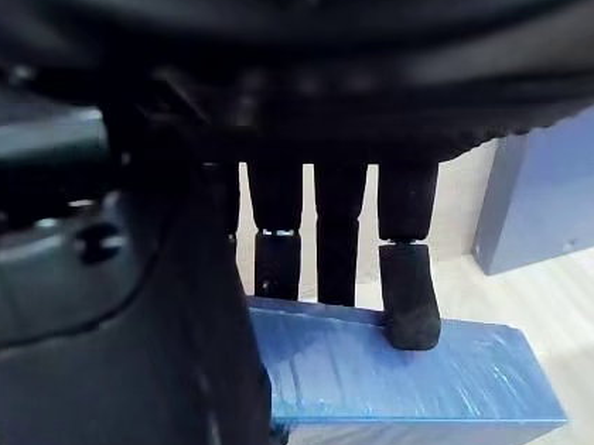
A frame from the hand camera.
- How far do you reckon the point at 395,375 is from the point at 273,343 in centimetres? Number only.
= 3.8
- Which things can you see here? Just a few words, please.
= Black robotic hand, blue-topped box, grey-blue block-like object, pale surface
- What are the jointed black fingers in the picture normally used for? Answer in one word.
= Grasping
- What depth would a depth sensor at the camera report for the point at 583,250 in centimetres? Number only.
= 43.7
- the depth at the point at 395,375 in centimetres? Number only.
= 11.6
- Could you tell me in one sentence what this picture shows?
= A close-up view from a robot's wrist shows a black mechanical hand with its fingers reaching over a box with a shiny blue top on a pale surface.
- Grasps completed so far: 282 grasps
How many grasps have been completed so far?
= So far, 282 grasps have been completed.
